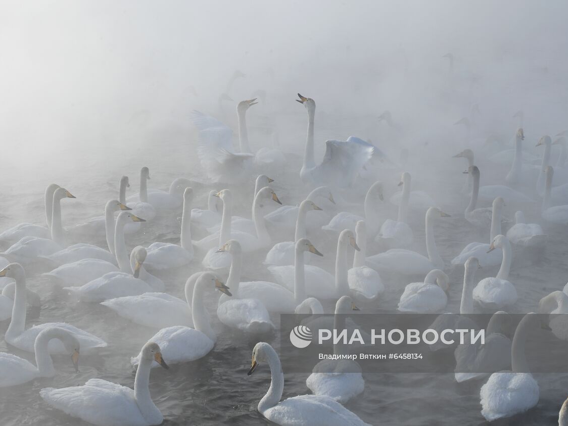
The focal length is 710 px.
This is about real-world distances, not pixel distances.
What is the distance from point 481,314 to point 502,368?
5.69 ft

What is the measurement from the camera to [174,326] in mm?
8228

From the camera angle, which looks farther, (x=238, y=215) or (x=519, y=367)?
(x=238, y=215)

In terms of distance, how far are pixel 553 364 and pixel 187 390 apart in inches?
164

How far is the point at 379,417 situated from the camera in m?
7.12

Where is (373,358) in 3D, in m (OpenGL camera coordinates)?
(1.06, -1.71, -8.34)

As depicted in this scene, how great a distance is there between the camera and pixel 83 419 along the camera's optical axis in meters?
6.71

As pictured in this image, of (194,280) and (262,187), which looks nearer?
(194,280)

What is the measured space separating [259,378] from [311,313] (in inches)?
51.0

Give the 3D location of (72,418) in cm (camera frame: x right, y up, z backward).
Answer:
(-205, -198, -683)

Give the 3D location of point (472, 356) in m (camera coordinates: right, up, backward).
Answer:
(2.06, -1.56, -7.76)

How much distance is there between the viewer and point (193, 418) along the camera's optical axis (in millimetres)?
7035

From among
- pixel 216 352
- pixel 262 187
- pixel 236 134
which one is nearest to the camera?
pixel 216 352

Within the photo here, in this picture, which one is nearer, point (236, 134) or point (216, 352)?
point (216, 352)

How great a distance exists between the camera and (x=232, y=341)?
844 centimetres

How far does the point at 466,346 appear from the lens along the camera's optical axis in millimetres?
7909

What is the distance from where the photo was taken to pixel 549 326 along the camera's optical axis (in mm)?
8814

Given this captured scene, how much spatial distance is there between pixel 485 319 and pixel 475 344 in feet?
4.25

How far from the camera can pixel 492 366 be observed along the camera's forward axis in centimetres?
761

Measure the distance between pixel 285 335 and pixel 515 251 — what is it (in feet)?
15.9

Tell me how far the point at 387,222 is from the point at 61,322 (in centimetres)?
560

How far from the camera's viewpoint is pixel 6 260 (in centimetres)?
973

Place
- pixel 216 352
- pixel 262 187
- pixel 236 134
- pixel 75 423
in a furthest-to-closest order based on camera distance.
1. pixel 236 134
2. pixel 262 187
3. pixel 216 352
4. pixel 75 423
